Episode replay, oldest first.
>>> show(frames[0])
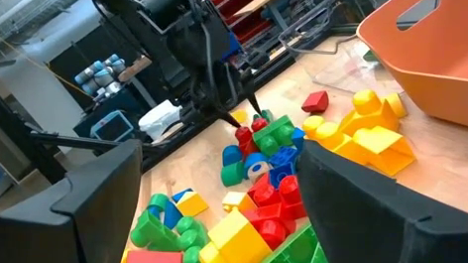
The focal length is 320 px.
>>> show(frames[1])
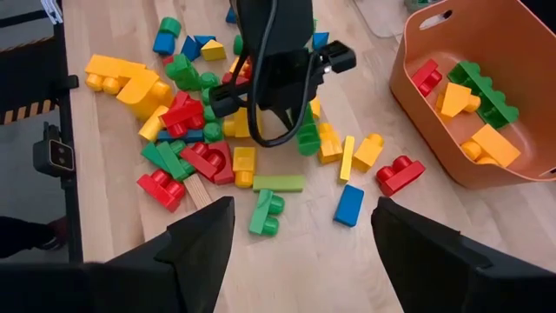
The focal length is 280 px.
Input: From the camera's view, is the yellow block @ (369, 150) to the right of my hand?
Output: Yes
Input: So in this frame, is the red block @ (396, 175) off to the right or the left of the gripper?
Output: Right
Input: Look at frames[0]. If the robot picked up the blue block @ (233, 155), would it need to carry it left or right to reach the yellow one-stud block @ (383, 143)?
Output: Right
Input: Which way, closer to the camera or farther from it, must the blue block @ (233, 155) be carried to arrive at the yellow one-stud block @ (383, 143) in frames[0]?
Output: Closer
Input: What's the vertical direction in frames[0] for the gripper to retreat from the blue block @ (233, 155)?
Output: Up
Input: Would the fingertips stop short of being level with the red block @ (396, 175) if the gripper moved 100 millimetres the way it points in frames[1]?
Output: Yes
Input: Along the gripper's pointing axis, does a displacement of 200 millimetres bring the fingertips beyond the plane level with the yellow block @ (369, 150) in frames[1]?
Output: No
